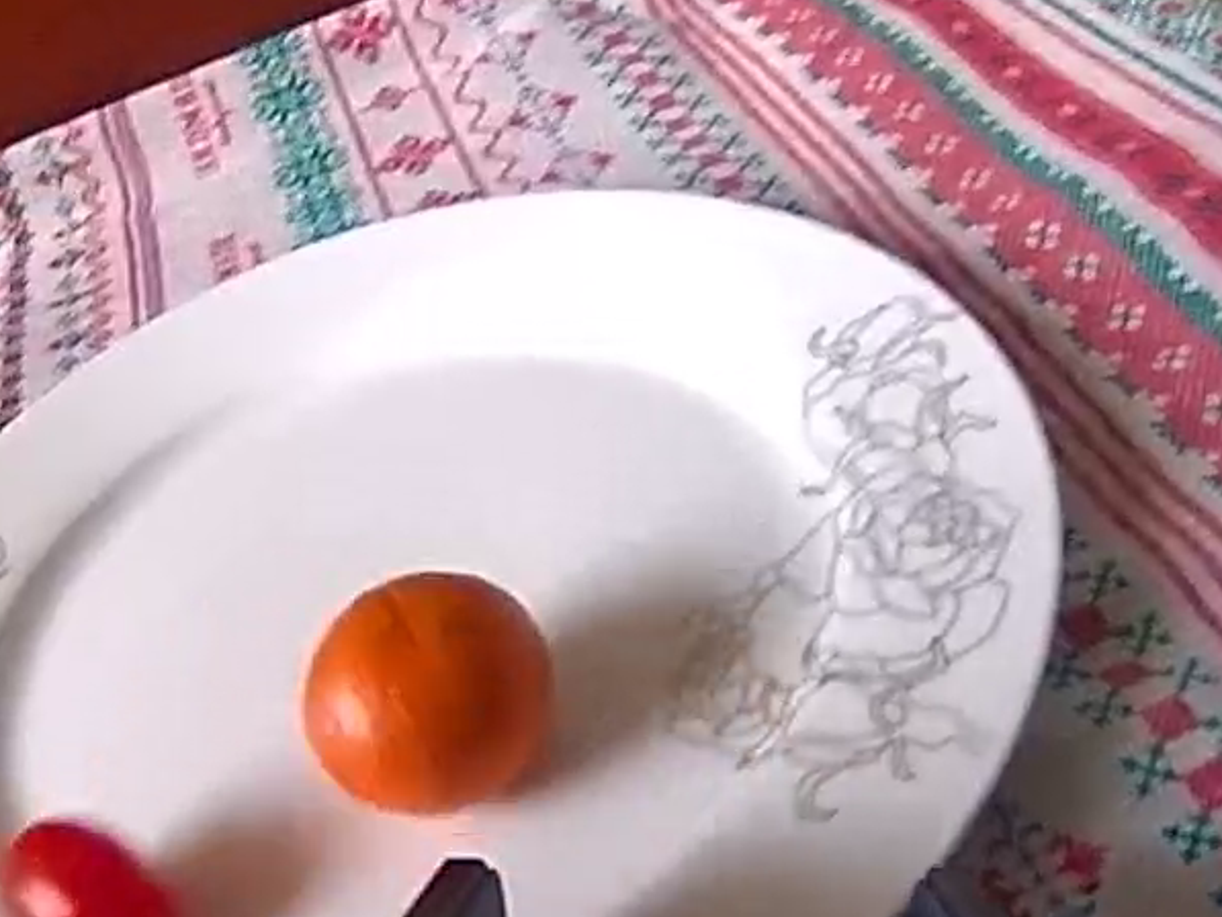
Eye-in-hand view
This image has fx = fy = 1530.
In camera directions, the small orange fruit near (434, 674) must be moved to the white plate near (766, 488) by 45 mm right, 25 mm up and 43 mm forward.
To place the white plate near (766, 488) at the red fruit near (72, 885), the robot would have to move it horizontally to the left in the image.
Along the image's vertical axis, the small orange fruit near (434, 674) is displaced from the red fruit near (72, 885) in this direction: up.
